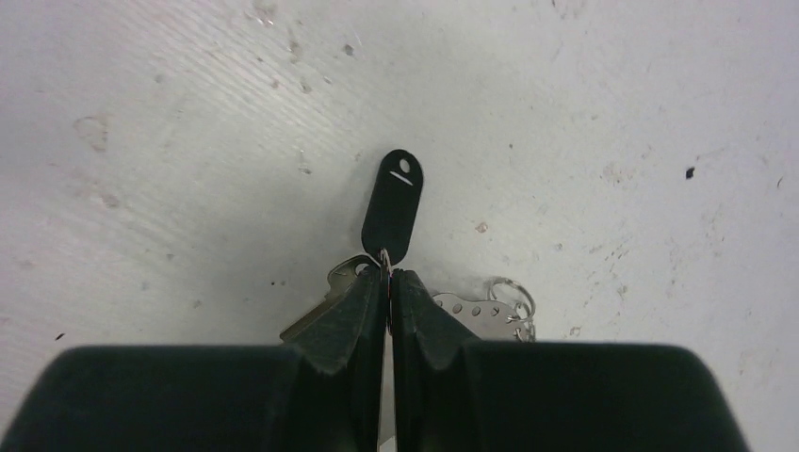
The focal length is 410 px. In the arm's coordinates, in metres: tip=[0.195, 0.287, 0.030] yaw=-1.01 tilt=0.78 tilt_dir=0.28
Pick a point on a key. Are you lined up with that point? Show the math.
Key: pixel (342, 275)
Where the gripper would land if lowered straight down: (388, 275)
Gap right in the image ≈ -0.013 m
Gap up in the image ≈ -0.005 m
Image right, in the arm's axes = (cos(yaw), sin(yaw)) = (cos(-1.01), sin(-1.01)) = (0.532, -0.847)
Image up, in the arm's axes = (-sin(yaw), cos(yaw)) = (0.847, 0.532)
Move = gap right × image right + gap up × image up = -0.013 × (0.532, -0.847) + (-0.005) × (0.847, 0.532) = (-0.011, 0.008) m
Goal = tip + move = (0.195, 0.287) + (-0.011, 0.008) = (0.184, 0.295) m
Length of the move = √((-0.011)² + 0.008²) = 0.014 m
Lined up (within 0.02 m)? 0.014 < 0.02, so yes
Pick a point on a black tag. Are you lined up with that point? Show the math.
Black tag: pixel (386, 230)
Where the gripper would land if lowered straight down: (388, 275)
Gap right in the image ≈ 0.005 m
Gap up in the image ≈ 0.013 m
Image right, in the arm's axes = (cos(yaw), sin(yaw)) = (cos(-1.01), sin(-1.01)) = (0.532, -0.847)
Image up, in the arm's axes = (-sin(yaw), cos(yaw)) = (0.847, 0.532)
Move = gap right × image right + gap up × image up = 0.005 × (0.532, -0.847) + 0.013 × (0.847, 0.532) = (0.014, 0.003) m
Goal = tip + move = (0.195, 0.287) + (0.014, 0.003) = (0.209, 0.290) m
Length of the move = √(0.014² + 0.003²) = 0.014 m
Lined up (within 0.02 m)? 0.014 < 0.02, so yes
